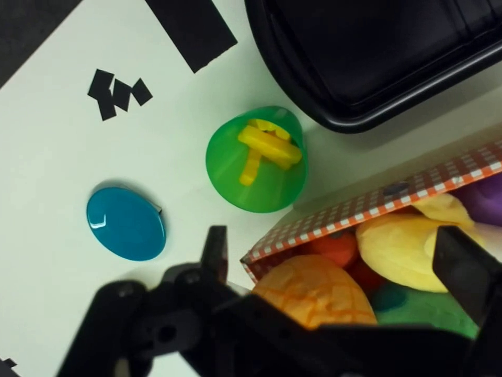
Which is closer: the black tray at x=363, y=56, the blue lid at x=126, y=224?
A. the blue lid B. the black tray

B

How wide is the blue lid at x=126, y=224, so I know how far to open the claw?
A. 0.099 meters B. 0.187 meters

A

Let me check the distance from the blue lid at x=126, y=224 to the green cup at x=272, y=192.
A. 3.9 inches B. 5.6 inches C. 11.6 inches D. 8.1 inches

D

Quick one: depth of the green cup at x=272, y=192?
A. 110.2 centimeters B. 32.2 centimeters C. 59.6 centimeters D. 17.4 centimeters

B

